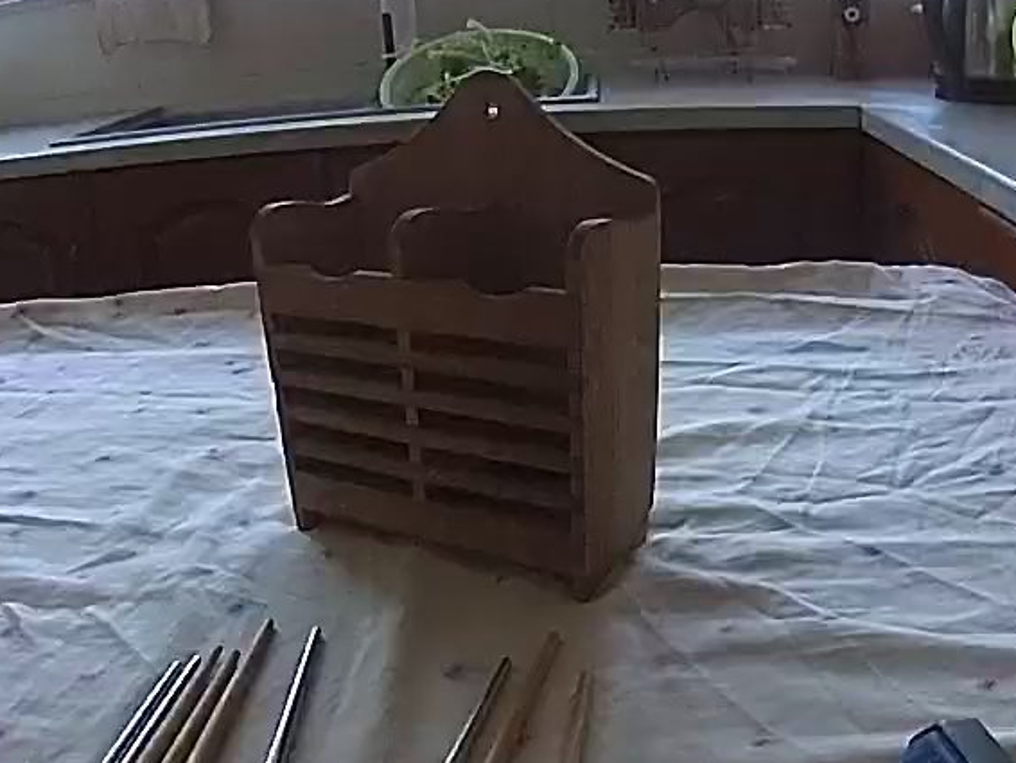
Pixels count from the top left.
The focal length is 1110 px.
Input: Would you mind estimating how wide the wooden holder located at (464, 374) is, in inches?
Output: roughly 6.2 in
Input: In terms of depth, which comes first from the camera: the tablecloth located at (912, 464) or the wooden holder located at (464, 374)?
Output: the wooden holder
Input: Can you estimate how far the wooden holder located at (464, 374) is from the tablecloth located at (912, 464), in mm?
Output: roughly 224 mm
